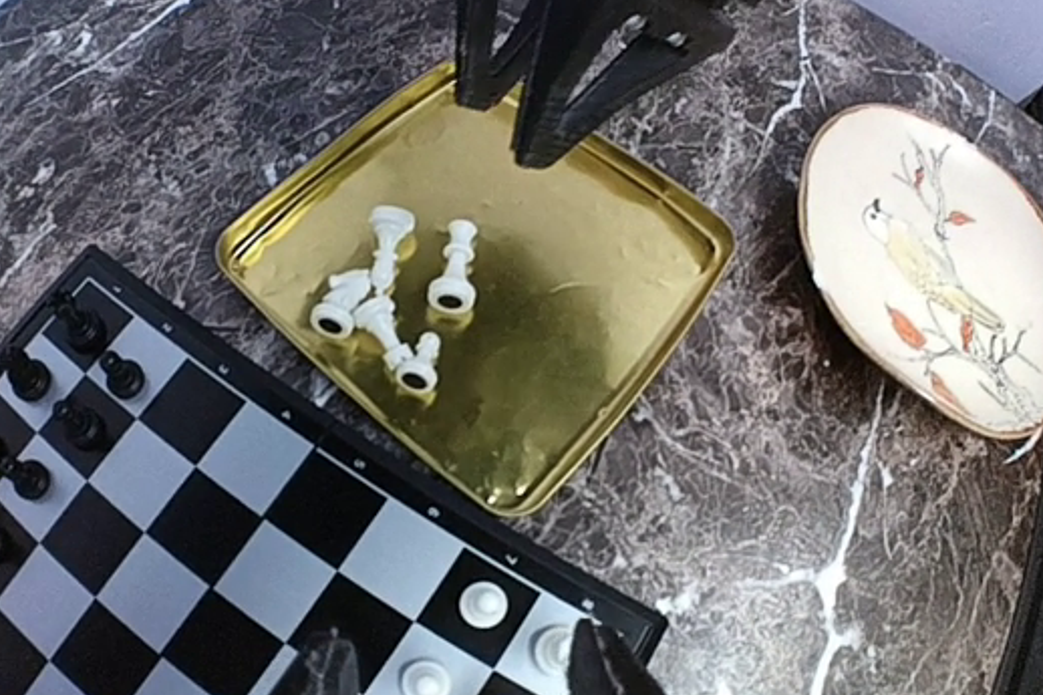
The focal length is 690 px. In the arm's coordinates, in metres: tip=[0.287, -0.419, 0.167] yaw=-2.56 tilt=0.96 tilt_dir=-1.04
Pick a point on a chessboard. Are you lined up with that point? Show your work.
Chessboard: at (87, 577)
Going straight down, the gripper lands at: (430, 662)
Error right in the image ≈ -0.125 m
Error up in the image ≈ 0.021 m
Image right, in the arm's axes = (cos(yaw), sin(yaw)) = (cos(-2.56), sin(-2.56)) = (-0.836, -0.549)
Image up, in the arm's axes = (-sin(yaw), cos(yaw)) = (0.549, -0.836)
Move = error right × image right + error up × image up = -0.125 × (-0.836, -0.549) + 0.021 × (0.549, -0.836) = (0.116, 0.051) m
Target = tip + move = (0.287, -0.419) + (0.116, 0.051) = (0.403, -0.368) m
Distance to move = √(0.116² + 0.051²) = 0.127 m
Lined up (within 0.02 m)? 0.127 ≥ 0.02, so no
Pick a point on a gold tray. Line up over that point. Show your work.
Gold tray: at (601, 258)
Going straight down, the gripper lands at: (430, 662)
Error right in the image ≈ 0.076 m
Error up in the image ≈ 0.168 m
Image right, in the arm's axes = (cos(yaw), sin(yaw)) = (cos(-2.56), sin(-2.56)) = (-0.836, -0.549)
Image up, in the arm's axes = (-sin(yaw), cos(yaw)) = (0.549, -0.836)
Move = error right × image right + error up × image up = 0.076 × (-0.836, -0.549) + 0.168 × (0.549, -0.836) = (0.029, -0.182) m
Target = tip + move = (0.287, -0.419) + (0.029, -0.182) = (0.316, -0.601) m
Distance to move = √(0.029² + (-0.182)²) = 0.184 m
Lined up before moving (within 0.02 m)? 0.184 ≥ 0.02, so no
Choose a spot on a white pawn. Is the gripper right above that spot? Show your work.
White pawn: at (454, 295)
Going straight down, the gripper lands at: (430, 662)
Error right in the image ≈ 0.009 m
Error up in the image ≈ 0.141 m
Image right, in the arm's axes = (cos(yaw), sin(yaw)) = (cos(-2.56), sin(-2.56)) = (-0.836, -0.549)
Image up, in the arm's axes = (-sin(yaw), cos(yaw)) = (0.549, -0.836)
Move = error right × image right + error up × image up = 0.009 × (-0.836, -0.549) + 0.141 × (0.549, -0.836) = (0.070, -0.123) m
Target = tip + move = (0.287, -0.419) + (0.070, -0.123) = (0.357, -0.542) m
Distance to move = √(0.070² + (-0.123)²) = 0.142 m
Lined up (within 0.02 m)? 0.142 ≥ 0.02, so no
